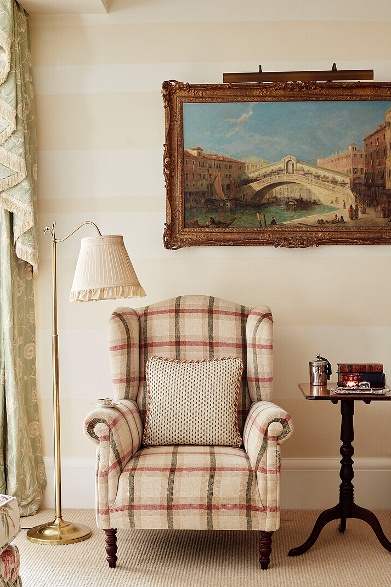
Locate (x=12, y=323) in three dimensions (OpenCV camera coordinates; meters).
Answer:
(-0.97, 0.16, 2.89)

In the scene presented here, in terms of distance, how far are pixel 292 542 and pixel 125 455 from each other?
0.93m

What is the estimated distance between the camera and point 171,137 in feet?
9.97

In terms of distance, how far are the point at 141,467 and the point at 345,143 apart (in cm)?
202

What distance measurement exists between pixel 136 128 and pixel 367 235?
1419mm

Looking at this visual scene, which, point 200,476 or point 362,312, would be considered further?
point 362,312

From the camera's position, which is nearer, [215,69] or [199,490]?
[199,490]

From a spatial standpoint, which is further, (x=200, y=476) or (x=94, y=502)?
(x=94, y=502)

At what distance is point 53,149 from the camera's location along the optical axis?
122 inches

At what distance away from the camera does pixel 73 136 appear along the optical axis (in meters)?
3.11

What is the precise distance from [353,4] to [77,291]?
2196 millimetres

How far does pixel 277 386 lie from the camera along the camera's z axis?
3.06 metres

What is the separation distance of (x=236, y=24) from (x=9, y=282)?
6.18 ft

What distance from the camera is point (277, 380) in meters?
3.06

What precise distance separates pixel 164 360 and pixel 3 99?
1.56 m

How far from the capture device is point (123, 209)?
3100mm

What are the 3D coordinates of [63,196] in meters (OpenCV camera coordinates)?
(-0.75, -0.55, 3.11)

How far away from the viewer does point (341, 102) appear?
3015mm

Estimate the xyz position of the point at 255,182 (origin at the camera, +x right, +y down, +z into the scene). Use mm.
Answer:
(334, -615, 3032)

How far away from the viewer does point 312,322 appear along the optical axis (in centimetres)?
306

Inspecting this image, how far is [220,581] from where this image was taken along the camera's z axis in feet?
7.24
